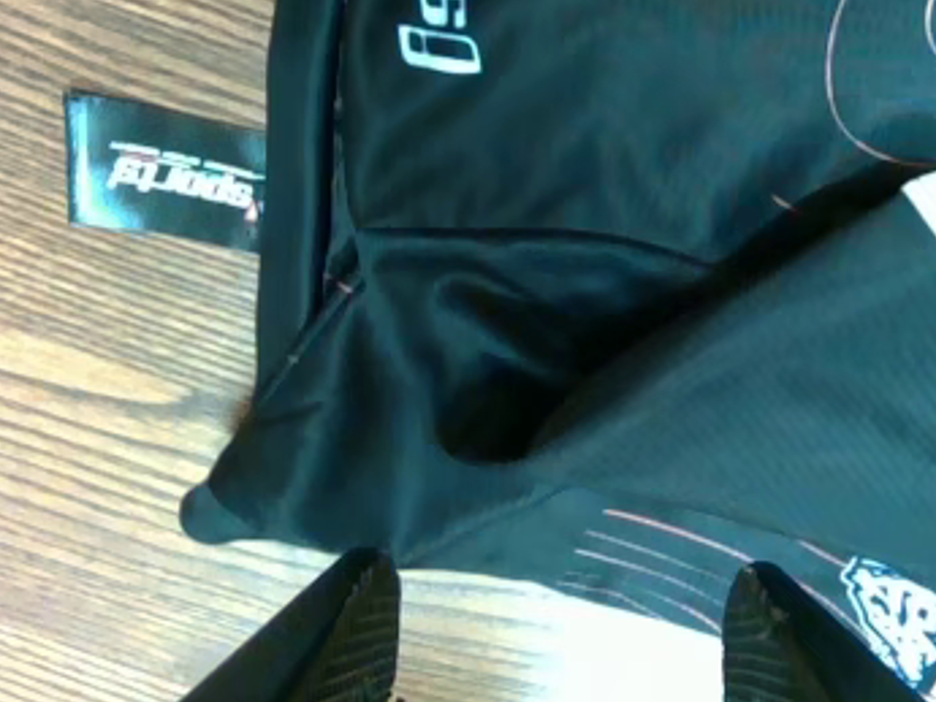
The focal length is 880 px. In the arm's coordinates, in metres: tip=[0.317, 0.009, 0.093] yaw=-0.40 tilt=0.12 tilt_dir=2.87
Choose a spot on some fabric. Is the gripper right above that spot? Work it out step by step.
Fabric: pixel (657, 361)
Going straight down, the gripper lands at: (621, 242)
Error right in the image ≈ 0.009 m
Error up in the image ≈ -0.021 m
Image right, in the arm's axes = (cos(yaw), sin(yaw)) = (cos(-0.40), sin(-0.40)) = (0.921, -0.389)
Image up, in the arm's axes = (-sin(yaw), cos(yaw)) = (0.389, 0.921)
Move = error right × image right + error up × image up = 0.009 × (0.921, -0.389) + (-0.021) × (0.389, 0.921) = (0.000, -0.023) m
Goal = tip + move = (0.317, 0.009) + (0.000, -0.023) = (0.317, -0.014) m
Distance to move = √(0.000² + (-0.023)²) = 0.023 m
Lined up (within 0.02 m)? 0.023 ≥ 0.02, so no
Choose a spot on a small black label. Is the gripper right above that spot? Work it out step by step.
Small black label: pixel (164, 163)
Going straight down, the gripper lands at: (621, 242)
Error right in the image ≈ -0.100 m
Error up in the image ≈ 0.010 m
Image right, in the arm's axes = (cos(yaw), sin(yaw)) = (cos(-0.40), sin(-0.40)) = (0.921, -0.389)
Image up, in the arm's axes = (-sin(yaw), cos(yaw)) = (0.389, 0.921)
Move = error right × image right + error up × image up = -0.100 × (0.921, -0.389) + 0.010 × (0.389, 0.921) = (-0.088, 0.048) m
Goal = tip + move = (0.317, 0.009) + (-0.088, 0.048) = (0.229, 0.057) m
Distance to move = √((-0.088)² + 0.048²) = 0.100 m
Lined up (within 0.02 m)? 0.100 ≥ 0.02, so no
